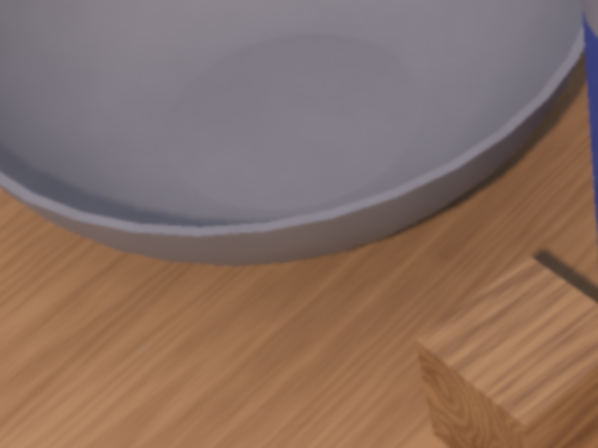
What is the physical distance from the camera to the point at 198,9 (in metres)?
0.55

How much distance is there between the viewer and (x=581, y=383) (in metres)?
0.39

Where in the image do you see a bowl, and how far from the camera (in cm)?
[265, 32], 54.6 cm

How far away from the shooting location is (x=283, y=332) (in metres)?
0.46

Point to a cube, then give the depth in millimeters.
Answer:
(531,383), 386 millimeters

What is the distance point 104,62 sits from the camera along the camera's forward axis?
53.5cm

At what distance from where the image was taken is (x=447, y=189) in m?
0.42

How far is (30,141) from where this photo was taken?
497 millimetres

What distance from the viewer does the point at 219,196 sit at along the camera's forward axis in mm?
496

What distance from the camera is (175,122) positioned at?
1.715 ft
